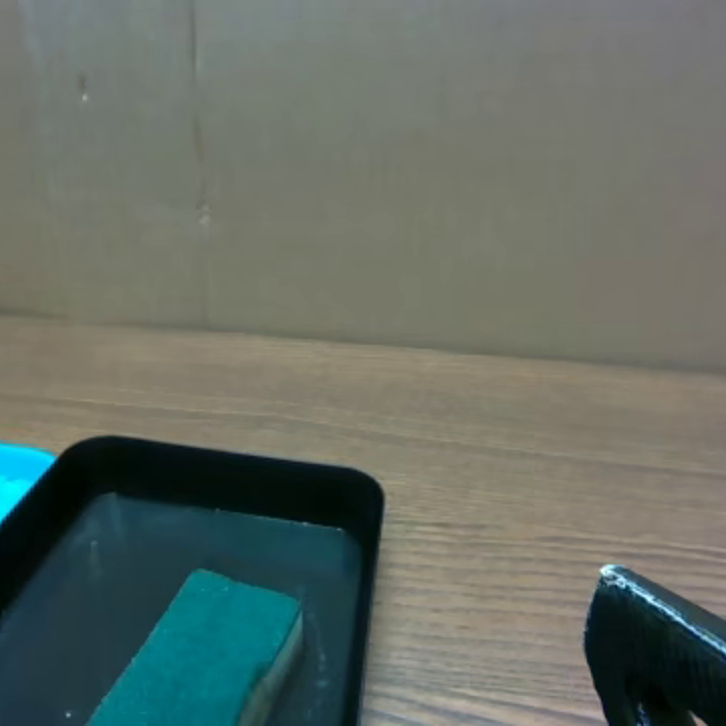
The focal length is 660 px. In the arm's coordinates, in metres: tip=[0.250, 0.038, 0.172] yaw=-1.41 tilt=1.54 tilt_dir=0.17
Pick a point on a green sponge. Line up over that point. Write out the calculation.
Green sponge: at (202, 678)
Where the gripper would land: below the image
Offset right in the image: about -0.025 m
Offset up in the image: about 0.105 m
Image right, in the arm's axes = (cos(yaw), sin(yaw)) = (cos(-1.41), sin(-1.41)) = (0.160, -0.987)
Image up, in the arm's axes = (-sin(yaw), cos(yaw)) = (0.987, 0.160)
Move = offset right * image right + offset up * image up = -0.025 * (0.160, -0.987) + 0.105 * (0.987, 0.160) = (0.100, 0.041) m
Target = tip + move = (0.250, 0.038) + (0.100, 0.041) = (0.350, 0.079) m
Length of the move = sqrt(0.100^2 + 0.041^2) = 0.108 m
Lined up already (within 0.02 m)? 0.108 >= 0.02, so no
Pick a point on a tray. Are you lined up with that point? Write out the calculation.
Tray: at (144, 511)
Where the gripper would land: below the image
Offset right in the image: about -0.075 m
Offset up in the image: about 0.241 m
Image right, in the arm's axes = (cos(yaw), sin(yaw)) = (cos(-1.41), sin(-1.41)) = (0.160, -0.987)
Image up, in the arm's axes = (-sin(yaw), cos(yaw)) = (0.987, 0.160)
Move = offset right * image right + offset up * image up = -0.075 * (0.160, -0.987) + 0.241 * (0.987, 0.160) = (0.226, 0.113) m
Target = tip + move = (0.250, 0.038) + (0.226, 0.113) = (0.476, 0.151) m
Length of the move = sqrt(0.226^2 + 0.113^2) = 0.253 m
Lined up (within 0.02 m)? 0.253 >= 0.02, so no
